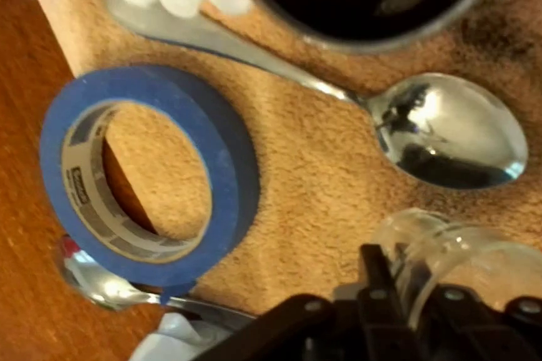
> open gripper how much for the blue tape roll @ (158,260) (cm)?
Around 10.4 cm
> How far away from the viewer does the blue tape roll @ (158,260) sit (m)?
Around 0.228 m
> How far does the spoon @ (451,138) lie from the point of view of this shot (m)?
Around 0.183 m
